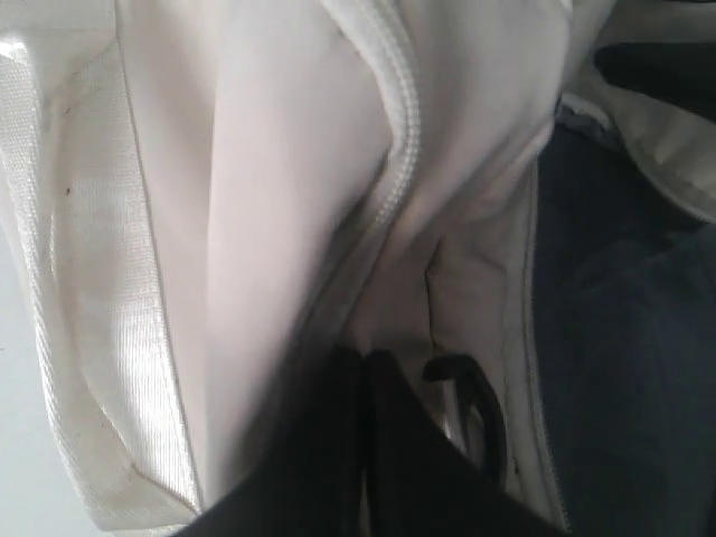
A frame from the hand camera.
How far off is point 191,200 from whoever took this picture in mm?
166 mm
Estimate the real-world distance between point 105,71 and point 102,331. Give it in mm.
76 mm
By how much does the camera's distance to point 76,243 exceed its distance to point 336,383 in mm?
62 mm
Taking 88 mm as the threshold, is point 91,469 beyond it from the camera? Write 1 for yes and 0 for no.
1
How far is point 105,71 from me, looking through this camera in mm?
157 mm
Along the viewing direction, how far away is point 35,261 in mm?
154 mm
